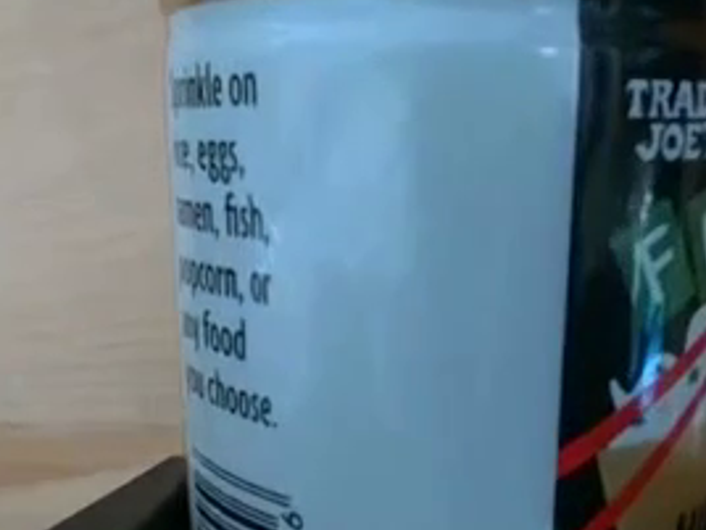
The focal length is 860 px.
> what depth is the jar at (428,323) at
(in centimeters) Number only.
6.3
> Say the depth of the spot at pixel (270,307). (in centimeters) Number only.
6.7
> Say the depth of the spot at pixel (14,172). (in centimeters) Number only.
12.0
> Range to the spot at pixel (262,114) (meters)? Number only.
0.065
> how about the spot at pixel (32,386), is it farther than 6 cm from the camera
yes
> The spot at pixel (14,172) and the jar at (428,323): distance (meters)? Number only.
0.079
